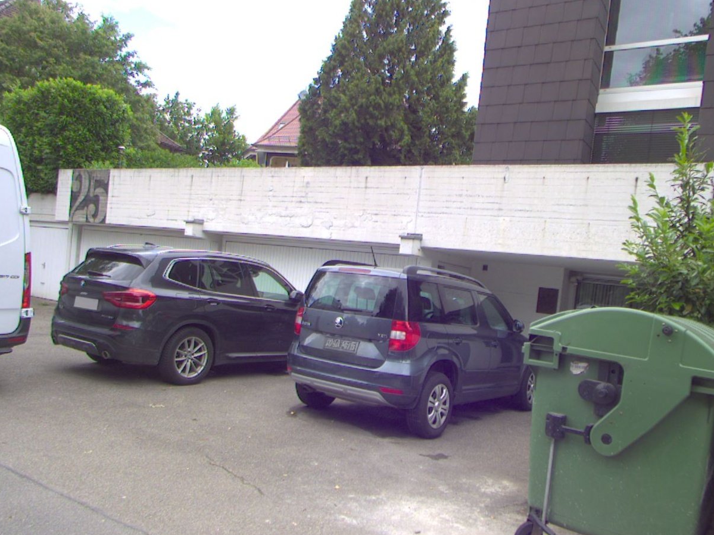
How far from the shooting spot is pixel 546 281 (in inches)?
429

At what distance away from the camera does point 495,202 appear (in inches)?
363

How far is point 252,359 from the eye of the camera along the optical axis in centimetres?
822

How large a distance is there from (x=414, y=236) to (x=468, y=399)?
3.77 metres

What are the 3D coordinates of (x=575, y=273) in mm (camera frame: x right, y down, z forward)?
(4182, 103, 11031)

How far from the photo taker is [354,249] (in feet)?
37.4

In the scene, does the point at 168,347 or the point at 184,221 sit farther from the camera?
the point at 184,221

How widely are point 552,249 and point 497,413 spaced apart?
8.67ft

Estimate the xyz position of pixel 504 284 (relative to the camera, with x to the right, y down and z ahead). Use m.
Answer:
(2.90, 0.32, 11.37)

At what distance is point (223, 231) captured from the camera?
12624 mm

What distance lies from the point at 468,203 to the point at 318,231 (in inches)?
120

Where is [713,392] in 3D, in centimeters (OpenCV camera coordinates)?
(170, 57, 268)

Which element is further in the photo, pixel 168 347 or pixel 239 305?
pixel 239 305

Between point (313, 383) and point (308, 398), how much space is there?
0.62 meters

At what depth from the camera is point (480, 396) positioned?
259 inches

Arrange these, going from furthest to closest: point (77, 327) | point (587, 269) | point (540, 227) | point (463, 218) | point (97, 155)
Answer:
point (97, 155) → point (587, 269) → point (463, 218) → point (540, 227) → point (77, 327)

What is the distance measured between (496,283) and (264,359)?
518cm

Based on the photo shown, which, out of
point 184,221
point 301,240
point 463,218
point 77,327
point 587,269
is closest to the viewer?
point 77,327

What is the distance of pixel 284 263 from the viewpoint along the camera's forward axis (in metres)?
12.4

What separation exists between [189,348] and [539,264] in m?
6.35

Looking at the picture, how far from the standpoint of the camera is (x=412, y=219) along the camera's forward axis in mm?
10025

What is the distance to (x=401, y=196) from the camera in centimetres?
1021
